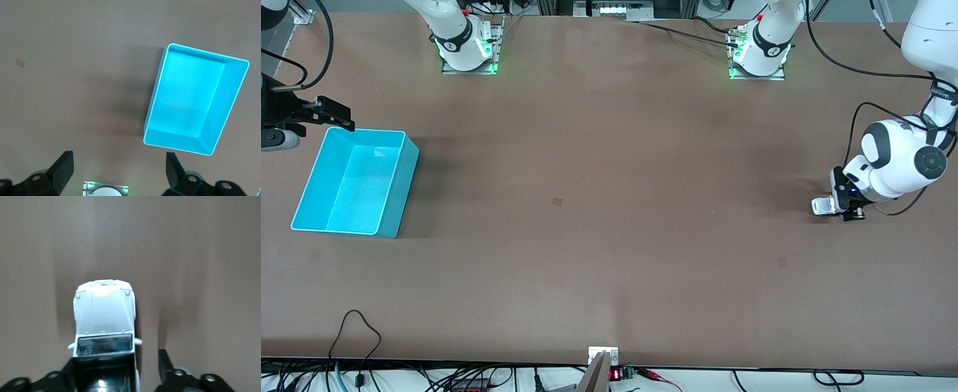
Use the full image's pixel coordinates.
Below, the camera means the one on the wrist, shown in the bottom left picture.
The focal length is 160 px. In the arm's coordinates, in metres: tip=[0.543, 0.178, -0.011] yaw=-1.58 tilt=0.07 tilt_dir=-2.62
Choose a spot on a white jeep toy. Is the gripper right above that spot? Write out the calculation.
White jeep toy: pixel (105, 314)
Going straight down, the gripper lands at: (121, 355)
Offset right in the image ≈ -0.012 m
Offset up in the image ≈ 0.052 m
Image right, in the arm's axes = (cos(yaw), sin(yaw)) = (cos(-1.58), sin(-1.58)) = (-0.009, -1.000)
Image up, in the arm's axes = (-sin(yaw), cos(yaw)) = (1.000, -0.009)
Move = offset right × image right + offset up × image up = -0.012 × (-0.009, -1.000) + 0.052 × (1.000, -0.009) = (0.052, 0.012) m
Goal = tip + move = (0.543, 0.178) + (0.052, 0.012) = (0.595, 0.190) m
Length of the move = √(0.052² + 0.012²) = 0.053 m
Lined up (within 0.02 m)? 0.053 ≥ 0.02, so no
